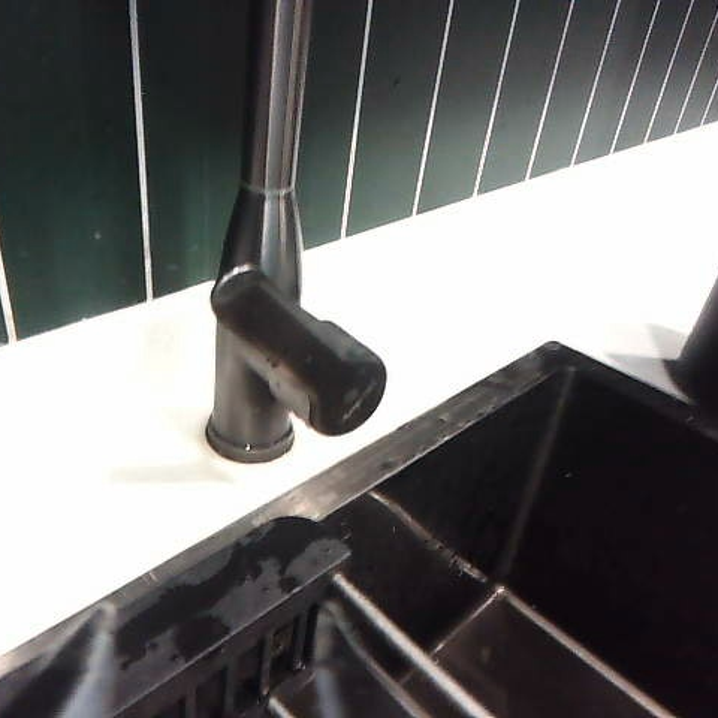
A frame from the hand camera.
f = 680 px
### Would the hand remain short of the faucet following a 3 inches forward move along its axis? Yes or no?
yes

